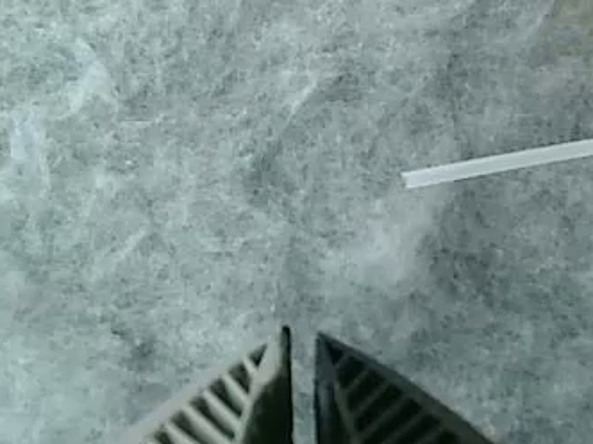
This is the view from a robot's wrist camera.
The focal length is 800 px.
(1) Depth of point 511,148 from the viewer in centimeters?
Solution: The depth is 16.1 centimeters.
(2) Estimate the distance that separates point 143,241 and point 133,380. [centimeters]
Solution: roughly 2.8 centimeters
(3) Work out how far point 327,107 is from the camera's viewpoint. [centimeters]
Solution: 16.9 centimeters from the camera.
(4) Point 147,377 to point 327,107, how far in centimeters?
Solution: Best guess: 6.5 centimeters.
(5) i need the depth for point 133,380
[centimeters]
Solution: The depth is 15.7 centimeters.
